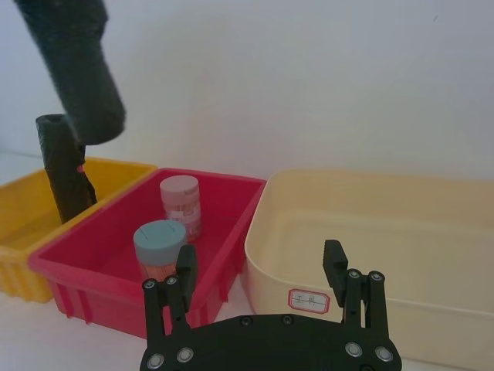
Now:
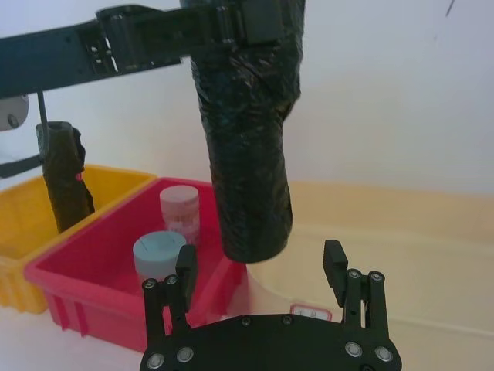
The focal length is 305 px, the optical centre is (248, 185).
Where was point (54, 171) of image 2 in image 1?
[55, 164]
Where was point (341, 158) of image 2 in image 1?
[341, 144]
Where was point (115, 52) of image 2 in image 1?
moved
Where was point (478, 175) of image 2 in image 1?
[479, 159]
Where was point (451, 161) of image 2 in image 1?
[451, 146]
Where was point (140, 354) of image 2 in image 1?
[144, 340]
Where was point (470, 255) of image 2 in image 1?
[470, 239]
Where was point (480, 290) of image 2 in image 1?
[480, 273]
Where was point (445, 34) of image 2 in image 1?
[446, 15]
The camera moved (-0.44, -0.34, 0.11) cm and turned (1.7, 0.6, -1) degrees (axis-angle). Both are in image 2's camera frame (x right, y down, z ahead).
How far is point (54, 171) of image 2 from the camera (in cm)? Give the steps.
Match in image 1: (55, 164)
Lens distortion: small
With the camera's turn undone = (55, 164) rotated by (-1.7, -0.6, 1) degrees = (51, 170)
Parallax in x = 51 − 54 = -3 px, too small to triangulate
Estimated depth ≈ 38.8 cm
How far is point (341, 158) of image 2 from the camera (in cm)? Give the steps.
Match in image 1: (341, 144)
Lens distortion: small
With the camera's turn undone = (341, 144) rotated by (-1.7, -0.6, 1) degrees = (338, 155)
Parallax in x = 338 − 341 = -3 px, too small to triangulate
Estimated depth ≈ 47.1 cm
